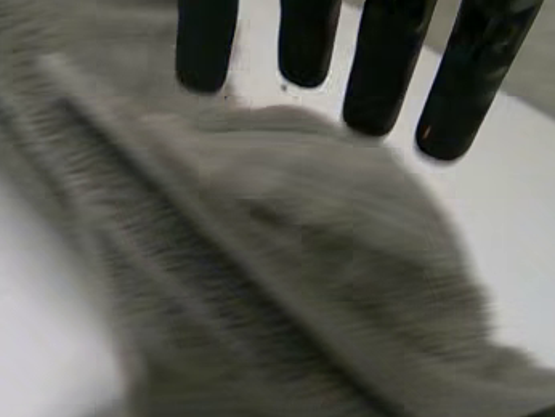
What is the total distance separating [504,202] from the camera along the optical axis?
0.551 m

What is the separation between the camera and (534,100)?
0.695m

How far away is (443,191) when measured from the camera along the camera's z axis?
539 mm

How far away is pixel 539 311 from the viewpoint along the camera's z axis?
465 millimetres

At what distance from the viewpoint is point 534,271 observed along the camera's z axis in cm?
49.6

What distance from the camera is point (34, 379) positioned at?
12.41 inches

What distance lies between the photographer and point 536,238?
0.527 meters

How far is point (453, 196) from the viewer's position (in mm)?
537

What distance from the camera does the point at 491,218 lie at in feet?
1.733
